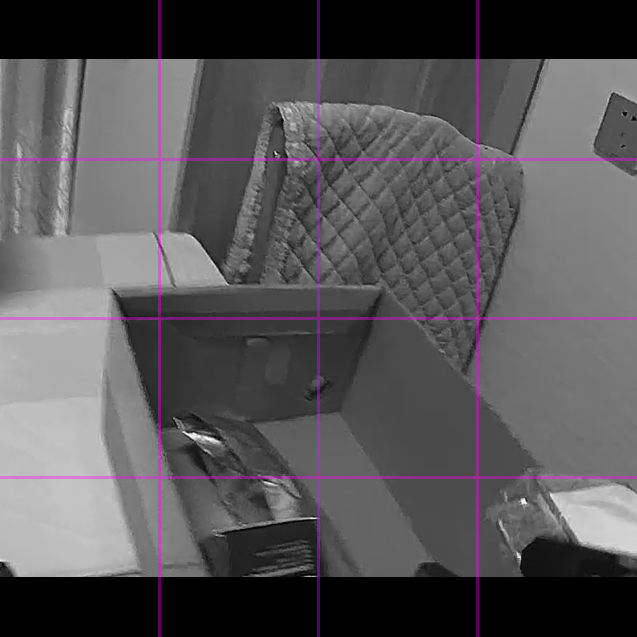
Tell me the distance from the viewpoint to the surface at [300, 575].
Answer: 23.8 centimetres
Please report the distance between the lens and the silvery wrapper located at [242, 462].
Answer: 40.0 centimetres
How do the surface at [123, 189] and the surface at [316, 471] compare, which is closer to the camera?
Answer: The surface at [316, 471]
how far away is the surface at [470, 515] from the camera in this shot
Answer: 41.4 centimetres
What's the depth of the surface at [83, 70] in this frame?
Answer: 133.5 centimetres
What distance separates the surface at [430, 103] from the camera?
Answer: 83.7 centimetres
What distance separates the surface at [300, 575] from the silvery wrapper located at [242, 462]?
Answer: 16.8 centimetres
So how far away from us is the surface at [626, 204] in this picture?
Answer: 77.9 centimetres
